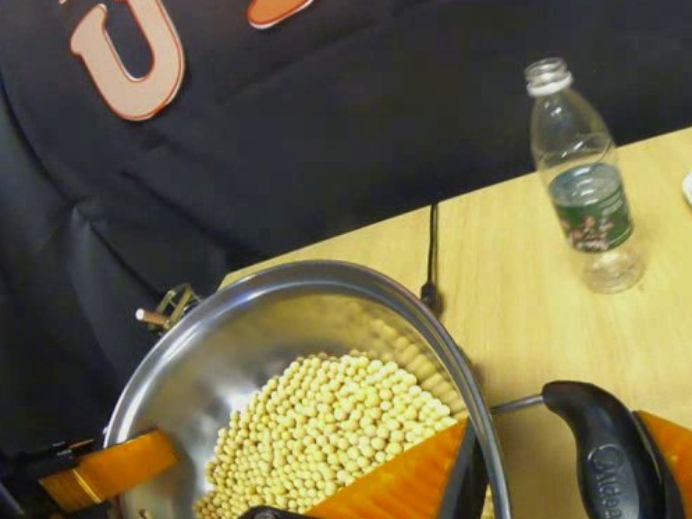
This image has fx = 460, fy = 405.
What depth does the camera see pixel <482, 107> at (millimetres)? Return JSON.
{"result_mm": 550}

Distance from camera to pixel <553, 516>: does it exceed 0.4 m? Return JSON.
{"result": false}

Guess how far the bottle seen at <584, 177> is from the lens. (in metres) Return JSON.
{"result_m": 0.259}

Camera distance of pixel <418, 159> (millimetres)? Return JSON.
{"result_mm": 627}

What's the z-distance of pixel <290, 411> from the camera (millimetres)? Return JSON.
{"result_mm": 251}

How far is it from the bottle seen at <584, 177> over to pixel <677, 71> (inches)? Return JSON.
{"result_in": 15.2}

